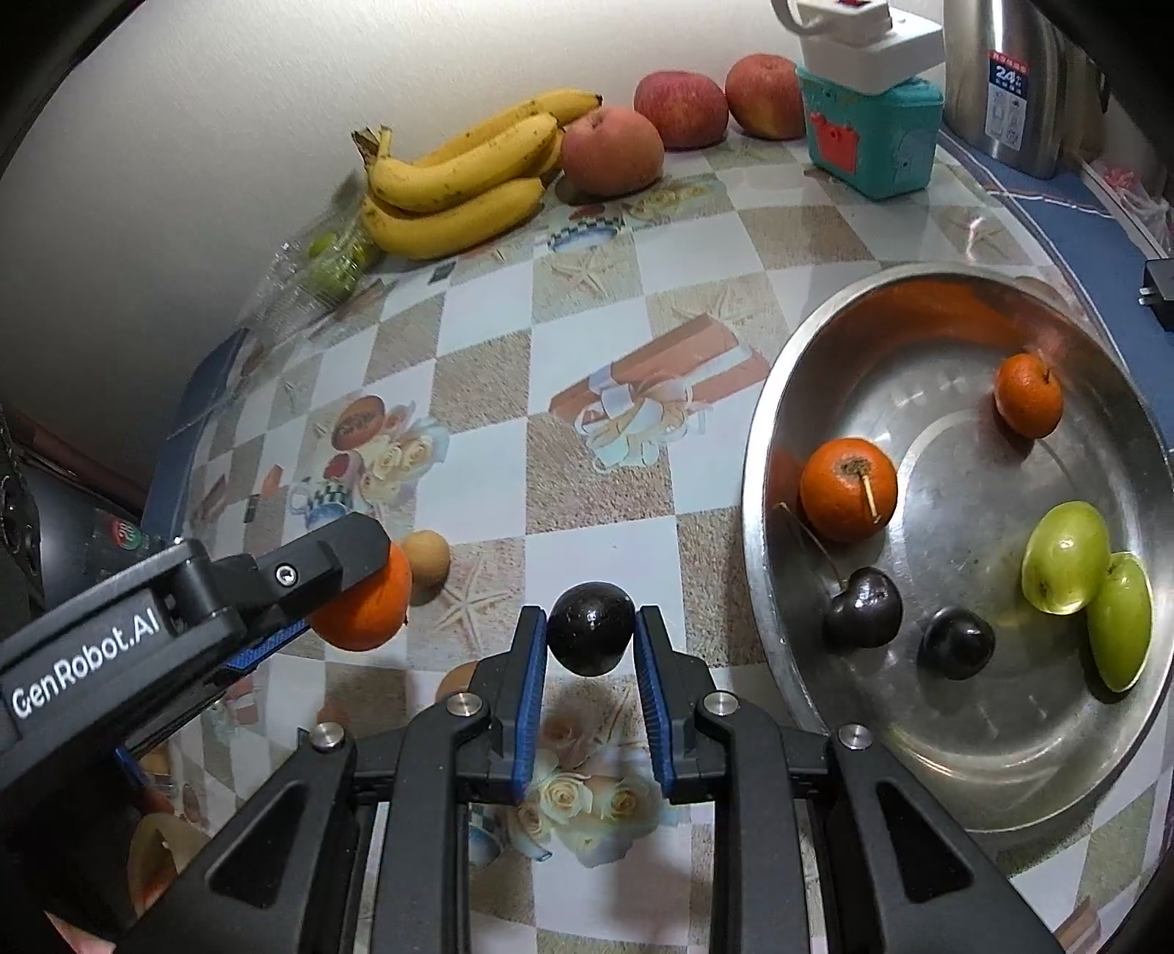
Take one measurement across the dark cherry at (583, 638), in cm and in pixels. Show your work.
Actual size ≈ 2.8 cm
Opposite edges: (568, 670), (611, 583)
Size in pixels = √((611 − 568)² + (670 − 583)²) = 97 px
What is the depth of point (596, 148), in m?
0.224
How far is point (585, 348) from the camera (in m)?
0.223
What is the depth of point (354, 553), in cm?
11.3
